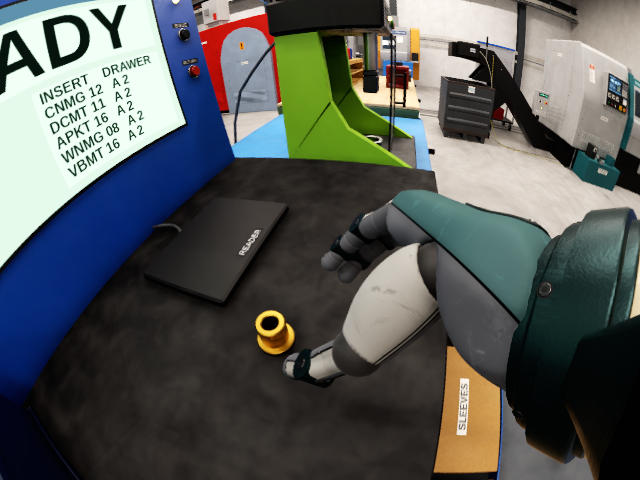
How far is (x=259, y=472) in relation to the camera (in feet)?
0.49

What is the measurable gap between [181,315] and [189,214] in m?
0.23

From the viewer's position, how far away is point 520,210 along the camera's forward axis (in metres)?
2.31

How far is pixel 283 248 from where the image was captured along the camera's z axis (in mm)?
353

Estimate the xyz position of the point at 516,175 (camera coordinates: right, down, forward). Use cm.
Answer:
(275.9, -90.6, 293.0)

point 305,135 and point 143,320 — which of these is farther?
point 305,135

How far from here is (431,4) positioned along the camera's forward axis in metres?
6.95

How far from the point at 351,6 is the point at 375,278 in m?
0.59

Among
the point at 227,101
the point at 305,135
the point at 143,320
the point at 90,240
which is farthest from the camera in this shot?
the point at 227,101

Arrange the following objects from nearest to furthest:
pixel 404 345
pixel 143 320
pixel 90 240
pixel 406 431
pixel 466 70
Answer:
pixel 404 345 < pixel 406 431 < pixel 143 320 < pixel 90 240 < pixel 466 70

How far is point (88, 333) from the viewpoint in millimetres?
245

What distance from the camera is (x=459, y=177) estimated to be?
113.14 inches

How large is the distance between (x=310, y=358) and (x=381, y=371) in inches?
5.15

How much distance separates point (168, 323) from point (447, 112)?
4719mm

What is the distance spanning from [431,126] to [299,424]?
5401 millimetres

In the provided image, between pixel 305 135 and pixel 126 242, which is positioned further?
pixel 305 135

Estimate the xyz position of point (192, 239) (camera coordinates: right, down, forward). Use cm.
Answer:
(-18.8, -0.1, 36.0)

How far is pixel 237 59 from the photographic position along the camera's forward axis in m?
5.42

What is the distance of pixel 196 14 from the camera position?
872.9 centimetres

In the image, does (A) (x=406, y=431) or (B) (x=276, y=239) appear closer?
(A) (x=406, y=431)

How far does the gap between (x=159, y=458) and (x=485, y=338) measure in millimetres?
268

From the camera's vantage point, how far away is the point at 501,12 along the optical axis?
6006 mm

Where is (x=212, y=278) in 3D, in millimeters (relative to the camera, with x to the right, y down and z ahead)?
(-129, 46, 299)
